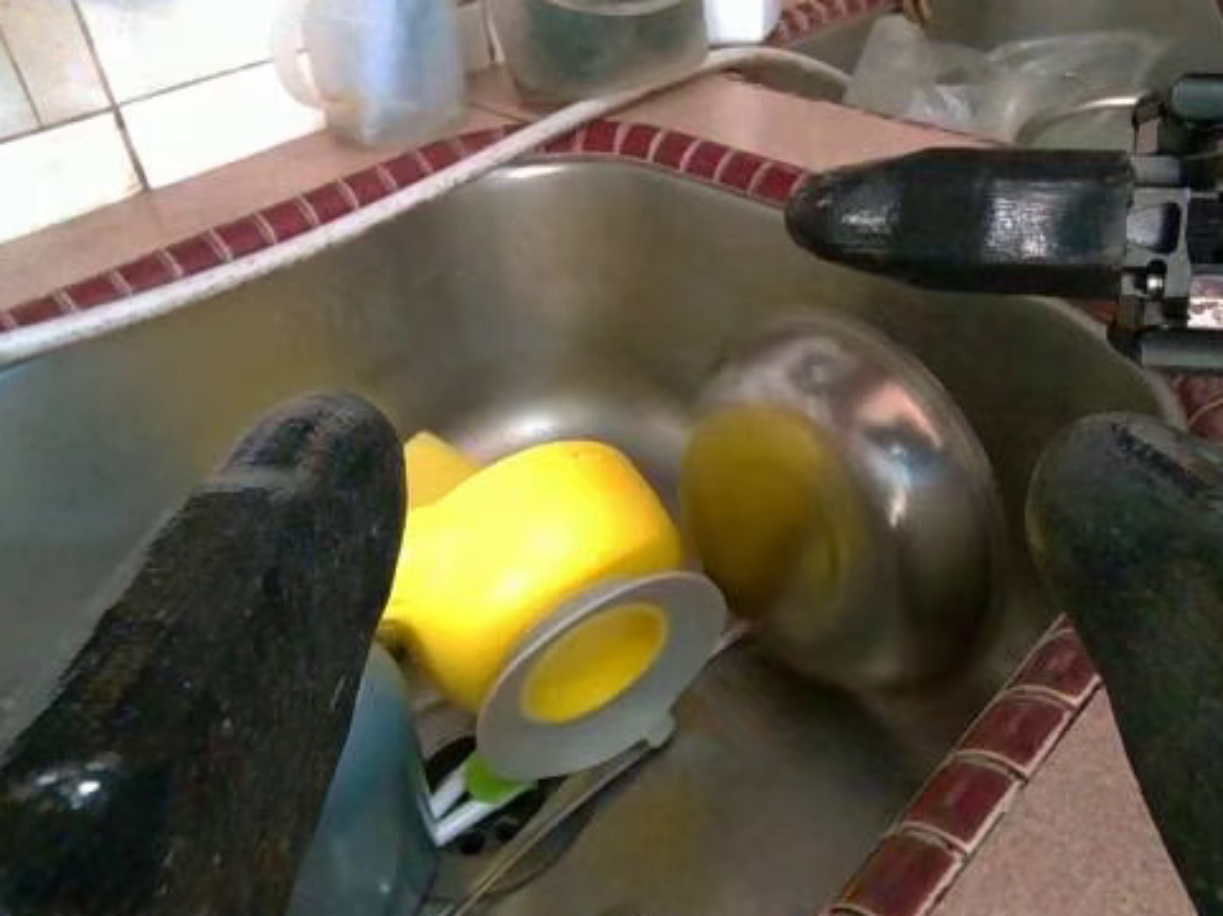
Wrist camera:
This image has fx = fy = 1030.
Q: What's the distance to the shiny steel bowl located at (x=843, y=501) from the camera position?
Options: 31.2 centimeters | 15.2 centimeters
A: 31.2 centimeters
Q: Am I right that the shiny steel bowl located at (x=843, y=501) is wider than 20 centimeters?
Options: Yes | No
A: No
